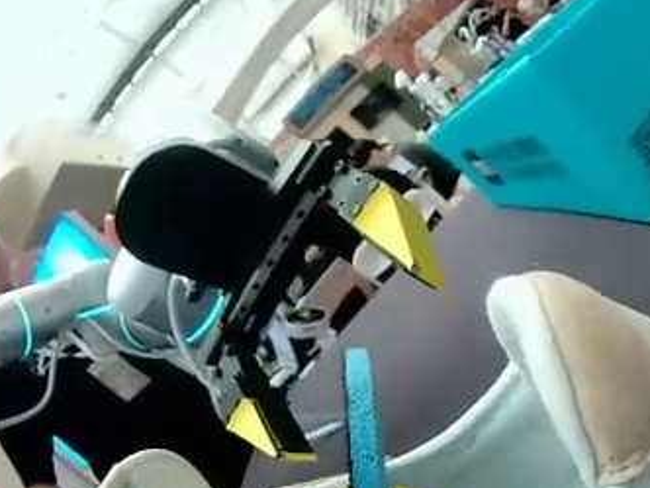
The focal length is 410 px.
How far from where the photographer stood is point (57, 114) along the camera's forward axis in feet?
18.337

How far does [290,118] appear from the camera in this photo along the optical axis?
23.792ft

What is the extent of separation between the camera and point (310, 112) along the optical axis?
7170mm

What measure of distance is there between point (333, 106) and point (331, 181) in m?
7.263

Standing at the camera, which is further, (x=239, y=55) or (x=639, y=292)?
(x=239, y=55)

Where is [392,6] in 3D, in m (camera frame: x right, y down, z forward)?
(0.965, -4.134, 6.183)

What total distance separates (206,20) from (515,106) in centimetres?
775.4

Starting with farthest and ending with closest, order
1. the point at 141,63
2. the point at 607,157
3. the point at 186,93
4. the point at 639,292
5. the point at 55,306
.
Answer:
the point at 186,93 > the point at 141,63 > the point at 55,306 > the point at 607,157 > the point at 639,292

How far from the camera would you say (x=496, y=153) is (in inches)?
15.17

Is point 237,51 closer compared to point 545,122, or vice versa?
point 545,122

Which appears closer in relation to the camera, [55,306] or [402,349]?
[402,349]

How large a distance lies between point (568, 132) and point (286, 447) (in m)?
0.253

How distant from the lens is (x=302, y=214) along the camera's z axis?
0.695ft

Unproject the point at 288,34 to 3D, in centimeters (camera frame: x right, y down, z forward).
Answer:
(-73.3, -375.6, 665.7)

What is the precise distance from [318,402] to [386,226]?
0.534 meters

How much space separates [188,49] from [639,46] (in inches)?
308.81

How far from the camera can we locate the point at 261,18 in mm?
6500

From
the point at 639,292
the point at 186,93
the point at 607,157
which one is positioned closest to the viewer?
the point at 639,292

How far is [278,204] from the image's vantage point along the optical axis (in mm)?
208

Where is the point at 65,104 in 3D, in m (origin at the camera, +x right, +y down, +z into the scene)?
(-4.286, -2.540, 5.605)

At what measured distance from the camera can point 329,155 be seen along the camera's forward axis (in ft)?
0.632

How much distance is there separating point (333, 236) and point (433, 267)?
9.1cm

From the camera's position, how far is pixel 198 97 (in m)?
7.043
